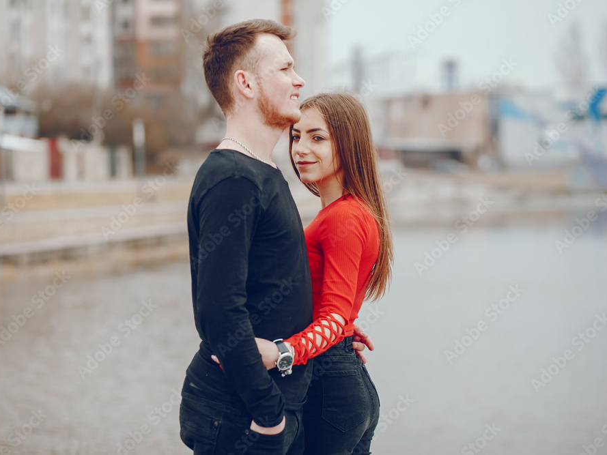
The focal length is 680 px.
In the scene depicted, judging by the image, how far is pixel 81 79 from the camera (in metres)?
52.5

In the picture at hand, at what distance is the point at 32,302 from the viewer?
10.2 m

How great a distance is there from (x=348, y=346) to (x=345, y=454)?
36 cm

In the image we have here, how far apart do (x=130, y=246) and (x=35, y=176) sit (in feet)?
67.6

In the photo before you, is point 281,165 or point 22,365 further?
point 281,165

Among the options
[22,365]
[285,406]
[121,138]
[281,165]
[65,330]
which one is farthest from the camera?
[281,165]

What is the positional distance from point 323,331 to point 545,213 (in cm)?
3410

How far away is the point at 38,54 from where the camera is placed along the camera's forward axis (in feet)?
179

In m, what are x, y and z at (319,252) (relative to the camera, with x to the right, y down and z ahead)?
(0.05, 0.09, 2.32)

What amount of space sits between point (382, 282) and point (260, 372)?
0.76 metres

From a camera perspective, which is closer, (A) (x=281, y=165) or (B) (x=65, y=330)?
(B) (x=65, y=330)

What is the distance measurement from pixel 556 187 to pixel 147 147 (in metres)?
32.2

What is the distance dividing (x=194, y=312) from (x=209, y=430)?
0.36m

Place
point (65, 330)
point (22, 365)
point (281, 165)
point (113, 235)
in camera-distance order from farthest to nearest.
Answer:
1. point (281, 165)
2. point (113, 235)
3. point (65, 330)
4. point (22, 365)

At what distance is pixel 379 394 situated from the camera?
19.7 feet

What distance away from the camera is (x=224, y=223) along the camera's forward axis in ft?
6.07

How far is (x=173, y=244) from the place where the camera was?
18.0 metres

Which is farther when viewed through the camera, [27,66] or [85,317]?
[27,66]

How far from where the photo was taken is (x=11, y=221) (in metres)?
16.0

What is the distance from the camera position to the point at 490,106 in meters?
79.7

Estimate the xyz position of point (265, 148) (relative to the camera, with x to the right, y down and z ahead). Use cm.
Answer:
(-12, -24, 208)

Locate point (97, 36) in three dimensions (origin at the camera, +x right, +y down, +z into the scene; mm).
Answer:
(-19399, -18046, 63537)

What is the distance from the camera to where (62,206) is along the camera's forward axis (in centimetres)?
2283
